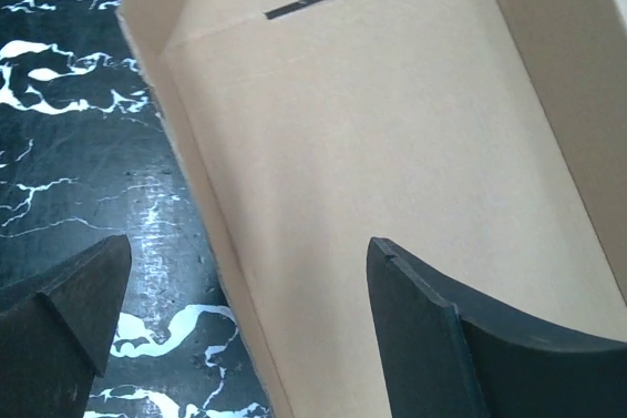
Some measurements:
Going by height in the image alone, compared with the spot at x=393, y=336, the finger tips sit higher.
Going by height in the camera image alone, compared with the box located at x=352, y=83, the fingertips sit lower.
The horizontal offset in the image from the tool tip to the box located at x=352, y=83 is 5 centimetres right.
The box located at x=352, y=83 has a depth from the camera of 25 centimetres.
